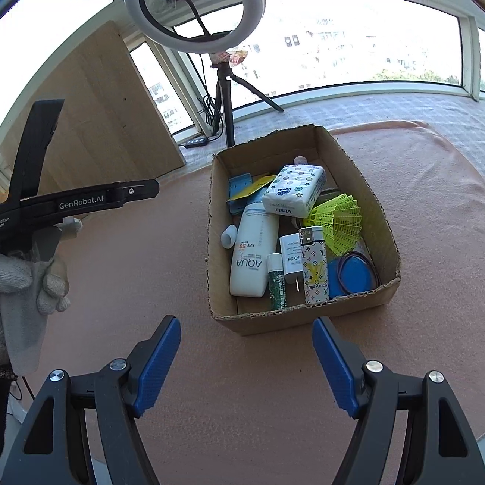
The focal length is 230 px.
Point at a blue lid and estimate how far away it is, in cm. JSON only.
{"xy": [354, 277], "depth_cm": 20.3}
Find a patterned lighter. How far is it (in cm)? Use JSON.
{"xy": [314, 267], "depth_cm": 20.3}
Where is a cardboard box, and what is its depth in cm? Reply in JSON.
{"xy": [220, 231], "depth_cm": 26.8}
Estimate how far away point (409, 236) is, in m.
0.223
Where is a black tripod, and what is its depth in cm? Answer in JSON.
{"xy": [225, 112], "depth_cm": 39.1}
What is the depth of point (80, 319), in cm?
34.4
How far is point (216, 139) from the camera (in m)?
0.488
